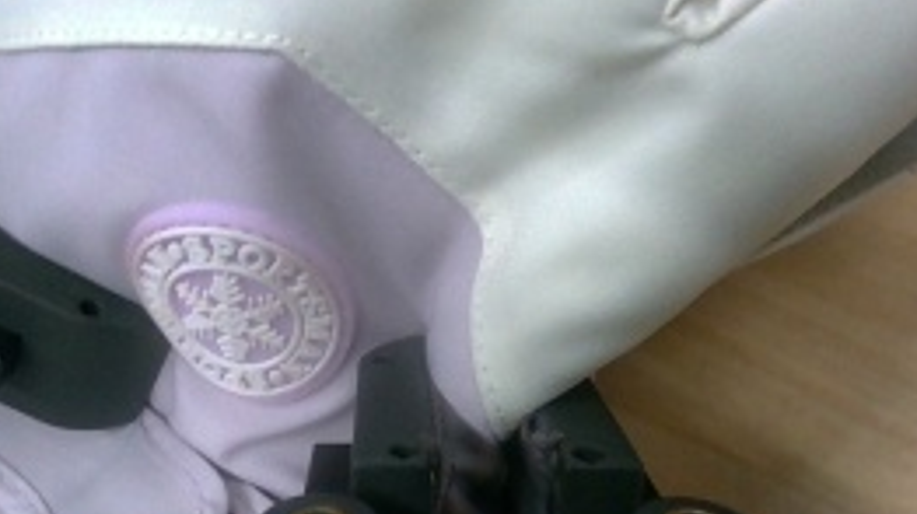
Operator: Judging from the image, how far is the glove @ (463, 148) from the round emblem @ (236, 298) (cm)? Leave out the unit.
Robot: 3.0
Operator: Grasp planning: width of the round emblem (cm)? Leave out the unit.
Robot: 2.4
